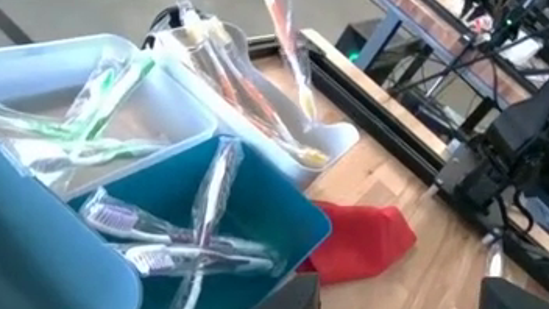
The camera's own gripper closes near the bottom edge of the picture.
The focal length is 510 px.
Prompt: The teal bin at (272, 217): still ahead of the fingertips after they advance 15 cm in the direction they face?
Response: yes

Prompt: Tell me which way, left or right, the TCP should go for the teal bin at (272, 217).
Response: left

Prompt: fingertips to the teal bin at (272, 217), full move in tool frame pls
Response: left: 8.3 cm; down: 10.0 cm; forward: 32.8 cm

